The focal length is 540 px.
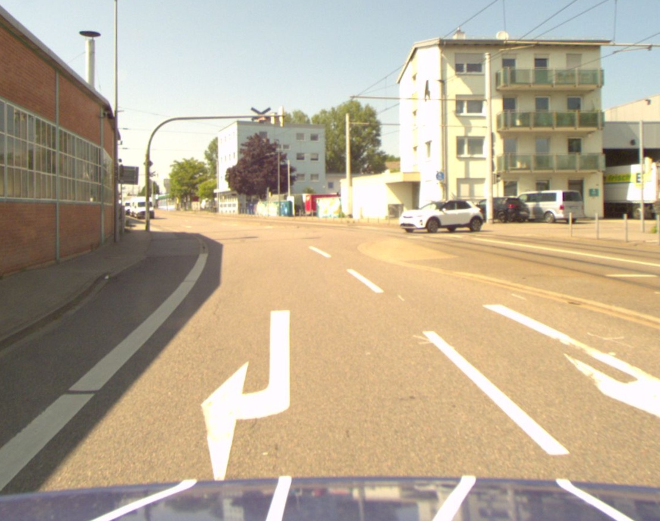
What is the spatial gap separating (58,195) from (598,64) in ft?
117

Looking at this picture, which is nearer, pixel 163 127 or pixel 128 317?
pixel 128 317

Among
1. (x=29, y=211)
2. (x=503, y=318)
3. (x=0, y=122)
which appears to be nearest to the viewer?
(x=503, y=318)

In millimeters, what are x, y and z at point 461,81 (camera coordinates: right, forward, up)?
(8525, 35556, 11847)

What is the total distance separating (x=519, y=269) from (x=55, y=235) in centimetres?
1132

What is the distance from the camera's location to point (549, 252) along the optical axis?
16.4 metres

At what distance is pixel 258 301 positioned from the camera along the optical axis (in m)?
9.25

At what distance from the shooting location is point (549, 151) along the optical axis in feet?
122

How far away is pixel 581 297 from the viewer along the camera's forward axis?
29.9 feet

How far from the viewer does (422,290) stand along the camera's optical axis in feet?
33.5

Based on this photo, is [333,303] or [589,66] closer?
[333,303]

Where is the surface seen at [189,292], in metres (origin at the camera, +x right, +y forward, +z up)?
(-2.77, 10.42, -0.59)

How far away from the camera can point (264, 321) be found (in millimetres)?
7816

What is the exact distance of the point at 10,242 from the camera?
35.0 ft

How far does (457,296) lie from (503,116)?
94.3 ft

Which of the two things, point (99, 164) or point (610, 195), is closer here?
point (99, 164)

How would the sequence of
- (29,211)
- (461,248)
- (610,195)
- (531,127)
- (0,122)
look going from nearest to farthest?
(0,122), (29,211), (461,248), (531,127), (610,195)

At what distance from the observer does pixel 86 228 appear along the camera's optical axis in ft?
53.7

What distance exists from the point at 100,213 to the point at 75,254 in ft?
11.0

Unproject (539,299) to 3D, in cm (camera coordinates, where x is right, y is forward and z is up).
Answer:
(334, 920, -58)

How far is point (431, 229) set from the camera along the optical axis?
2467 centimetres

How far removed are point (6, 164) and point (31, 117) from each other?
3.96 ft

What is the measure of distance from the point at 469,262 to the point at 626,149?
35263 millimetres
